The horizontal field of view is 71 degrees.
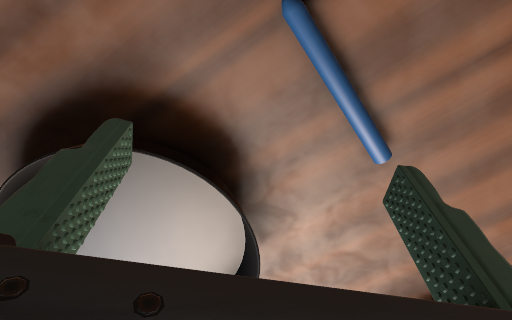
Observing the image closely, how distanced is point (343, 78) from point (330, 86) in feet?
0.035

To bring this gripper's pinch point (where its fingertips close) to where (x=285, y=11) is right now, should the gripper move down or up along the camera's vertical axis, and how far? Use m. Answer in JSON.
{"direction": "up", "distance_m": 0.100}

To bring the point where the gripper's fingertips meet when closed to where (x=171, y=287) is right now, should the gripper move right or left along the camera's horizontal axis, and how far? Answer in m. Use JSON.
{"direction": "left", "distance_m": 0.018}

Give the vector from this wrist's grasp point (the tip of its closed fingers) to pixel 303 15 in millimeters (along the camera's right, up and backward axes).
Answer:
(27, 97, -84)

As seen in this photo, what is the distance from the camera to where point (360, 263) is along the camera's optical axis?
36.2 centimetres

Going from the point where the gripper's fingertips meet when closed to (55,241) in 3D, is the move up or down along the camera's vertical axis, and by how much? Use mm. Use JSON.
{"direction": "down", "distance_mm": 19}

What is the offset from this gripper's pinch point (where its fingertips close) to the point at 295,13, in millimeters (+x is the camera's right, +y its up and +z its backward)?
(22, 97, -82)

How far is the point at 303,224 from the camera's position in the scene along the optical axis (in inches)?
13.30

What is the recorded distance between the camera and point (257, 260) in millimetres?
308

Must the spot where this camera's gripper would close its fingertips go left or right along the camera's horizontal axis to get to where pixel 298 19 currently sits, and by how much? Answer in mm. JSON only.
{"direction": "right", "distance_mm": 24}

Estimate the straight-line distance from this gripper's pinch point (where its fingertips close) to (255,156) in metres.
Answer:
0.151

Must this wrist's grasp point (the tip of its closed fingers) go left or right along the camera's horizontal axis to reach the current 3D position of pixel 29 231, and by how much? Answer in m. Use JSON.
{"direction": "left", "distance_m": 0.056}

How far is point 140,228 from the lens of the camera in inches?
13.12

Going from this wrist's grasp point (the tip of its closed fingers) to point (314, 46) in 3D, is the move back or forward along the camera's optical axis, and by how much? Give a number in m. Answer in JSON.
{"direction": "forward", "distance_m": 0.092}

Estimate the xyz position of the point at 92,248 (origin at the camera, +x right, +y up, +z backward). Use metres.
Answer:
(-0.157, -0.085, -0.345)

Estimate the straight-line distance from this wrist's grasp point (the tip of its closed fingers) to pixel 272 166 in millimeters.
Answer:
156

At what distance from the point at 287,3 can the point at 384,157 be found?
139mm

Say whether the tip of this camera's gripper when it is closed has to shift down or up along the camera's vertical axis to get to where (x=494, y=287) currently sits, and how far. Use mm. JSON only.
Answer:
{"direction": "down", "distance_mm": 32}

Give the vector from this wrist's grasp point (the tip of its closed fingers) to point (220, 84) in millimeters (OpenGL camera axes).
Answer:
(-31, 59, -121)
